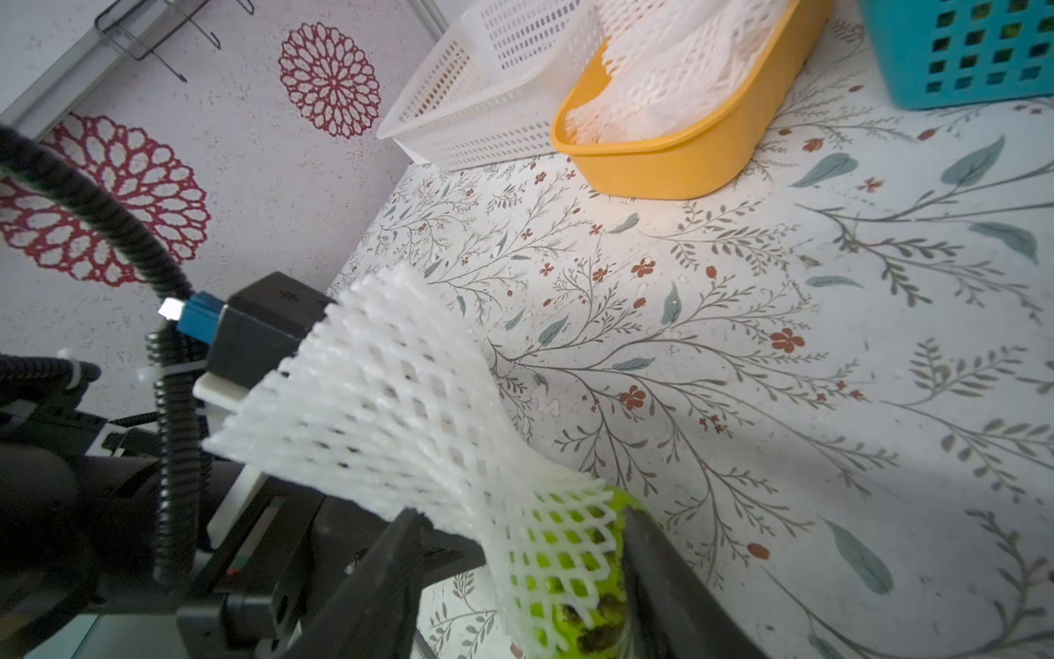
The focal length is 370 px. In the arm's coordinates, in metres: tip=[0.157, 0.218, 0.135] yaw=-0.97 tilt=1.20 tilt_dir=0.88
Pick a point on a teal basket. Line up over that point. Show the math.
Teal basket: at (935, 49)
Going straight down, the gripper lands at: (679, 576)
Gap right in the image ~ 0.190 m
Gap up in the image ~ 0.202 m
Image right, in the arm's axes = (cos(yaw), sin(yaw)) = (cos(-0.97), sin(-0.97)) = (0.565, -0.825)
Image up, in the arm's axes = (-sin(yaw), cos(yaw)) = (0.825, 0.565)
Move = gap right * image right + gap up * image up = 0.190 * (0.565, -0.825) + 0.202 * (0.825, 0.565) = (0.274, -0.043) m
New position = tip + move = (0.157, 0.218) + (0.274, -0.043) = (0.431, 0.175) m
Length of the move = sqrt(0.274**2 + (-0.043)**2) = 0.277 m
Lined up to begin with (within 0.02 m)? 0.277 >= 0.02, so no
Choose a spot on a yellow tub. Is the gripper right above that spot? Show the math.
Yellow tub: at (678, 166)
Going straight down, the gripper lands at: (679, 576)
Gap right in the image ~ 0.065 m
Gap up in the image ~ 0.216 m
Image right, in the arm's axes = (cos(yaw), sin(yaw)) = (cos(-0.97), sin(-0.97)) = (0.565, -0.825)
Image up, in the arm's axes = (-sin(yaw), cos(yaw)) = (0.825, 0.565)
Move = gap right * image right + gap up * image up = 0.065 * (0.565, -0.825) + 0.216 * (0.825, 0.565) = (0.215, 0.068) m
New position = tip + move = (0.157, 0.218) + (0.215, 0.068) = (0.372, 0.286) m
Length of the move = sqrt(0.215**2 + 0.068**2) = 0.225 m
Lined up (within 0.02 m)? 0.225 >= 0.02, so no
